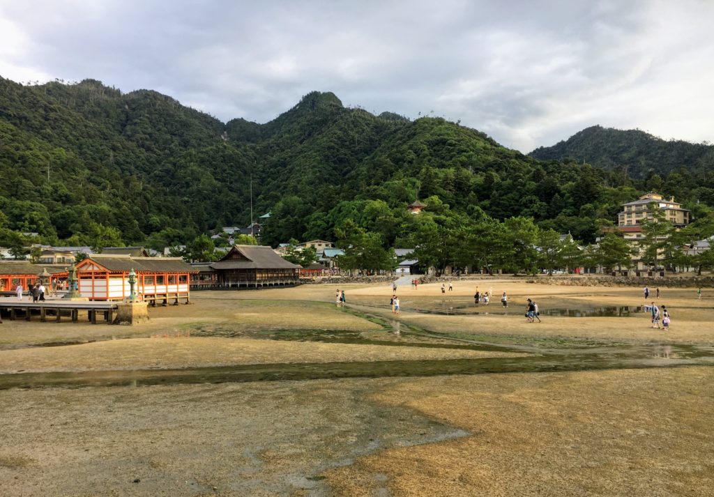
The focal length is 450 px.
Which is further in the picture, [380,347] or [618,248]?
[618,248]

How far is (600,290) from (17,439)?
177 ft

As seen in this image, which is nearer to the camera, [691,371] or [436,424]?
[436,424]

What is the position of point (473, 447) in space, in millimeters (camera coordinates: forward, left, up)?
(7613, -1952, -3341)

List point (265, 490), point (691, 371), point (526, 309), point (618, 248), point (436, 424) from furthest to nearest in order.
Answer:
point (618, 248)
point (526, 309)
point (691, 371)
point (436, 424)
point (265, 490)

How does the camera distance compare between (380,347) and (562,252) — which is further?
(562,252)

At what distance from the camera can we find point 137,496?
6.00 meters

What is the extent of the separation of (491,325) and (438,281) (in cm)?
3834

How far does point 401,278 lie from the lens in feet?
226

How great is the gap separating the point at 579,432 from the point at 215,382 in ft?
29.0

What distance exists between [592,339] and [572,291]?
31493 millimetres

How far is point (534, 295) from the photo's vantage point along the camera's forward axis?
42.2 metres

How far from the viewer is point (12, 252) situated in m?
69.8

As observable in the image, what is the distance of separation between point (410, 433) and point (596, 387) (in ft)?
19.6

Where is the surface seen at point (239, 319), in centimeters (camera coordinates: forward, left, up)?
(2683, 696, -421)

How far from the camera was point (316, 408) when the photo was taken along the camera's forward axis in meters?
9.87

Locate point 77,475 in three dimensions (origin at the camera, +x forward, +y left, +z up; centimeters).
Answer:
(667, 411, -334)

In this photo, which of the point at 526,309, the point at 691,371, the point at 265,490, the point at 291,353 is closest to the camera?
the point at 265,490

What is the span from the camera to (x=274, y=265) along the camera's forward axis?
64.1 metres

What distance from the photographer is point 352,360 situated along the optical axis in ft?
49.8

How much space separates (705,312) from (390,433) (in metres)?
30.0

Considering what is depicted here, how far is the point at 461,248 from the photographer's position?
65.8m

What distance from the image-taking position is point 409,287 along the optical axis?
55656 mm
